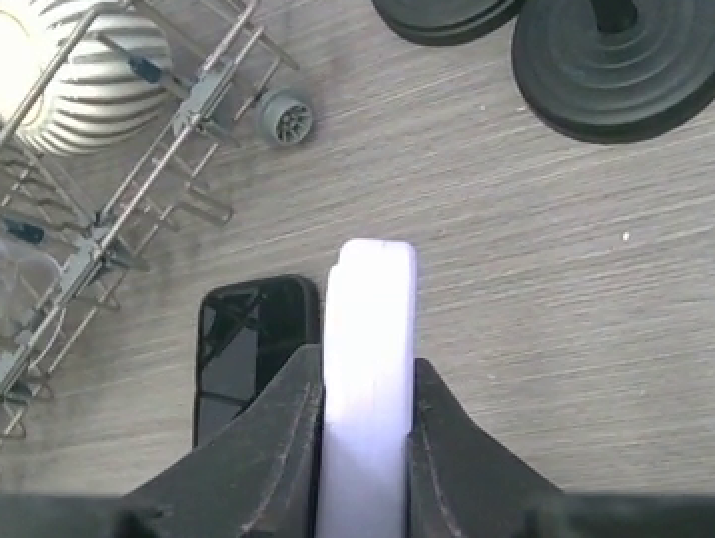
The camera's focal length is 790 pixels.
Need to know: does aligning with the phone at pixel (256, 321) require a leftward move of the jaws?
yes

Project the fingertip-to-phone at pixel (256, 321) vector onto the approach axis: how long is it (centimetres)?
18.0 centimetres

